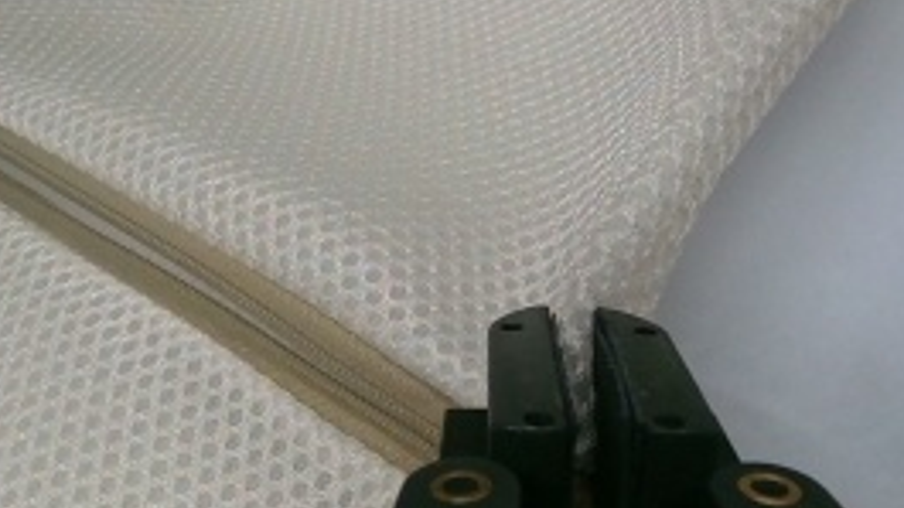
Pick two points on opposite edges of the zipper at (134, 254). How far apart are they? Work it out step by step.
Real span ≈ 1.4 cm
Edge pixels: (120, 277), (159, 216)
Span in the image = √((159 − 120)² + (277 − 216)²) = 72 px
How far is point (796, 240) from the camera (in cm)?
15.3
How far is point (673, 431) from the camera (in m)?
0.07
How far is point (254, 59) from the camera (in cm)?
18.9
